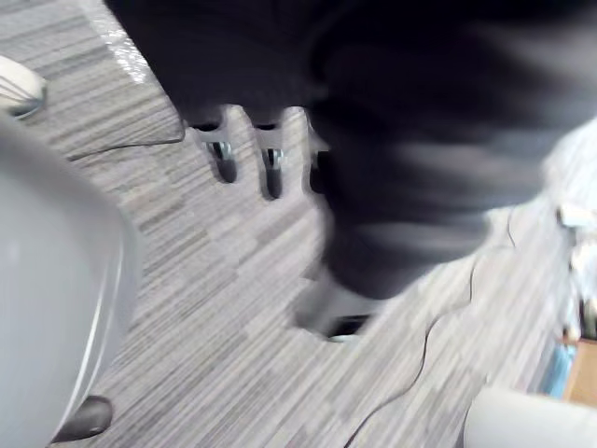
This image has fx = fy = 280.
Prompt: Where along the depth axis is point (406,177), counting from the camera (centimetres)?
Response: 5.8 cm

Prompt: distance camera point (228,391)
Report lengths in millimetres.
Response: 630 mm

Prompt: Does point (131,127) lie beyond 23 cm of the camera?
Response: yep

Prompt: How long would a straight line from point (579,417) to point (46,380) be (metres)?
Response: 1.267 m

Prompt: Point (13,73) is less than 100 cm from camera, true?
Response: yep

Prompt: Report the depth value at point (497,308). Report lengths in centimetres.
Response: 123.4 cm

